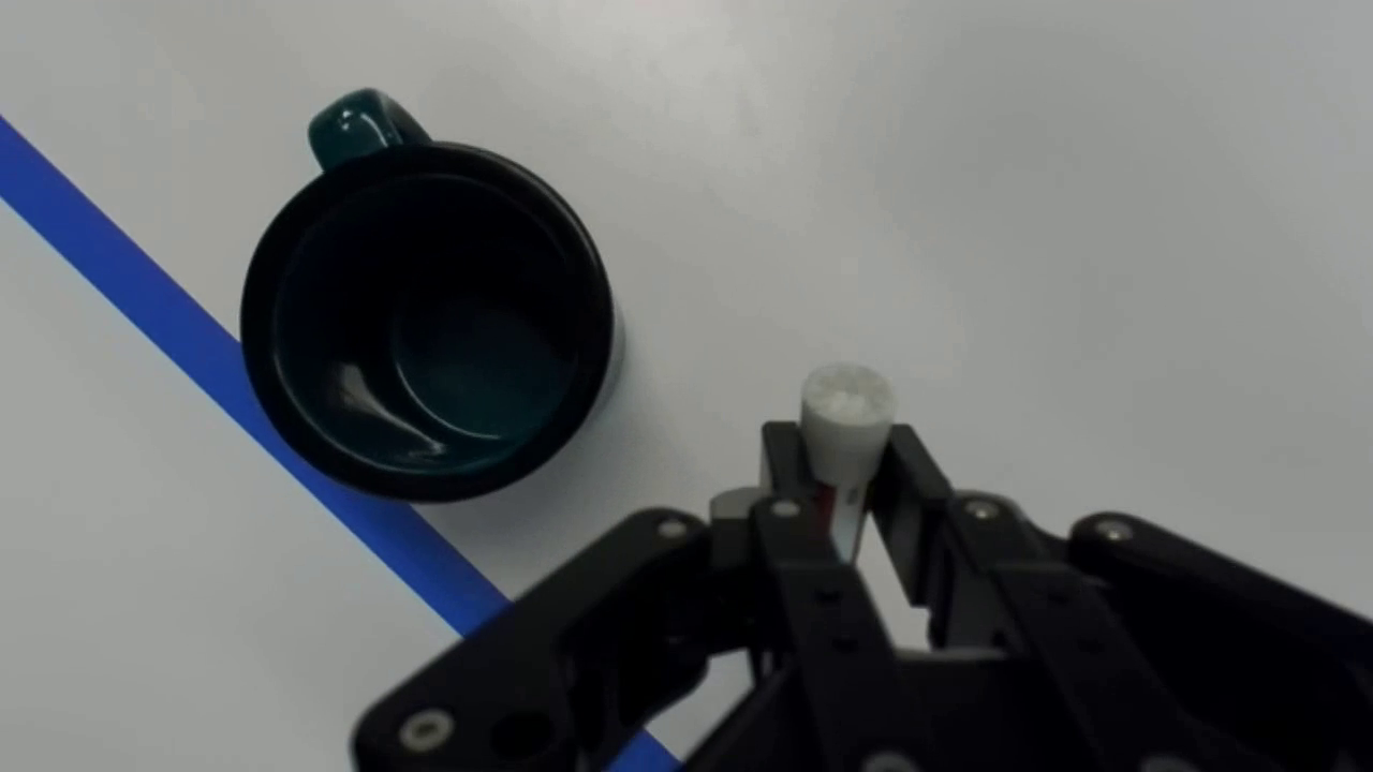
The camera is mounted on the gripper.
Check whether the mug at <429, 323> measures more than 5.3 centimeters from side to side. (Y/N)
Y
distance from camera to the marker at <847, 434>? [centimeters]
15.8 centimeters
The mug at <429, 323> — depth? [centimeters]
30.3 centimeters
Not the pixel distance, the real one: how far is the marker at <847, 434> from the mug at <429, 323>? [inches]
7.8 inches
